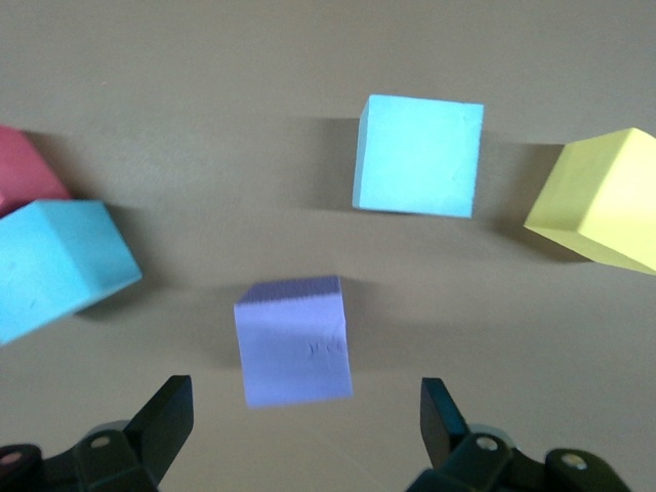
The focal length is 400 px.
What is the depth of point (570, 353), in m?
0.285
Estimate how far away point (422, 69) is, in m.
0.260
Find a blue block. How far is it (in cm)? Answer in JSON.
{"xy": [51, 267], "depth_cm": 21.4}
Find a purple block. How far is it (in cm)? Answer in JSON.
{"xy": [294, 341], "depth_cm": 21.8}
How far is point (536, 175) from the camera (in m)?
0.270
